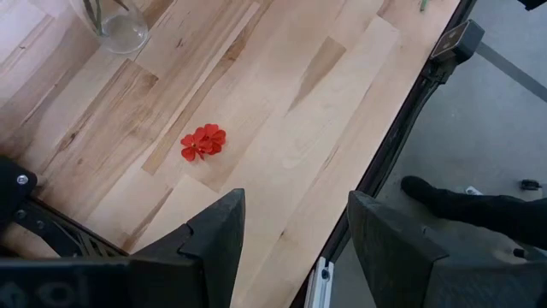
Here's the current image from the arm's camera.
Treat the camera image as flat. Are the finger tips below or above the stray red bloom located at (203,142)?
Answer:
below
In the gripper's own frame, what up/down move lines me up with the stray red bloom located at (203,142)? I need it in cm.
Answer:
3.7 down
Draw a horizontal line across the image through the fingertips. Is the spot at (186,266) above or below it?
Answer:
below
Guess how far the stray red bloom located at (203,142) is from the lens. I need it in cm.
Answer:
31.4
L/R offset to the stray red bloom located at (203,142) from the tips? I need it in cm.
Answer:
9.2 to the left
